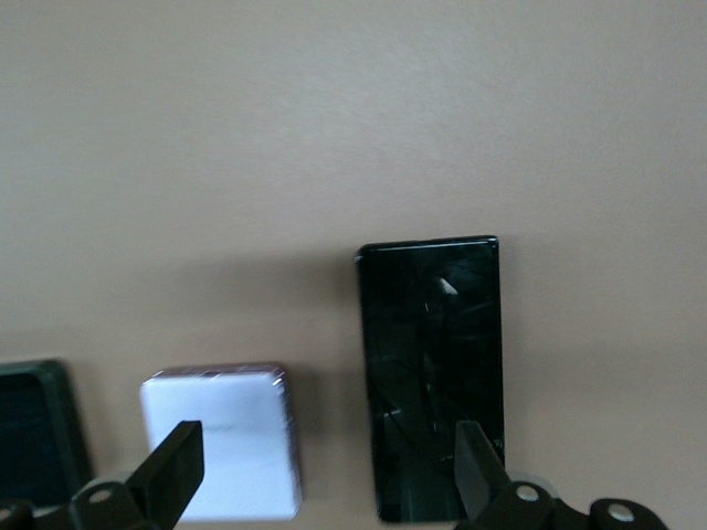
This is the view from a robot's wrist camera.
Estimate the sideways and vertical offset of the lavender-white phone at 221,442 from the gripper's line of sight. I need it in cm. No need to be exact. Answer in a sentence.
Shift 6 cm left and 3 cm down.
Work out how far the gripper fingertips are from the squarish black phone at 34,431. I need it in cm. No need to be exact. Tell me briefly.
About 17 cm straight-line.
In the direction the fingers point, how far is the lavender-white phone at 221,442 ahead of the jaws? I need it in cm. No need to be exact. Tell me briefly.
6 cm ahead.
